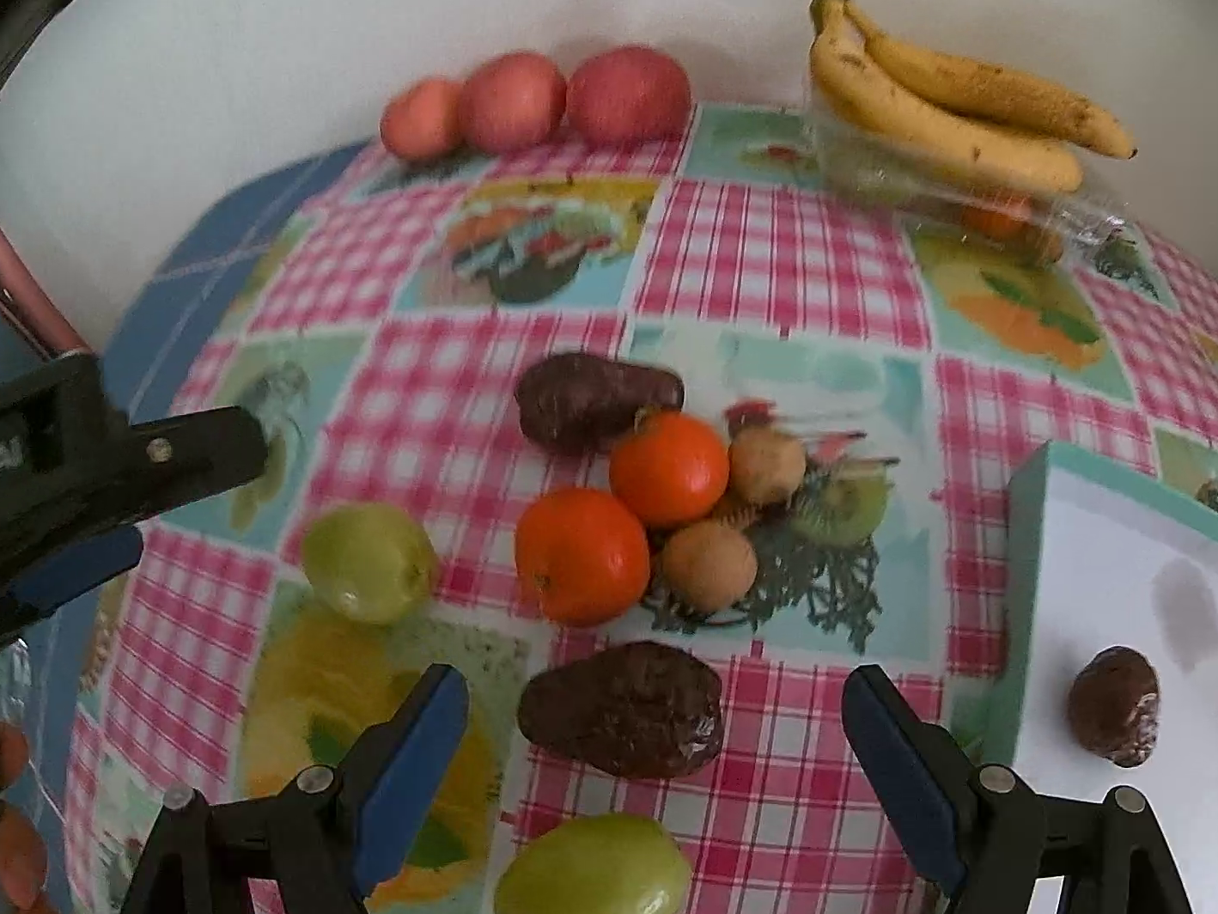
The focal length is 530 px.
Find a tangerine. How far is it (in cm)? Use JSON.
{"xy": [579, 545], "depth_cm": 13.6}
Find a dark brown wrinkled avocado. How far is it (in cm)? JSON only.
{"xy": [636, 711], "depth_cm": 12.3}
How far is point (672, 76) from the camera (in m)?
0.23
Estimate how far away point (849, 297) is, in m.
0.20
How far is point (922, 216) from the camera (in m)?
0.23
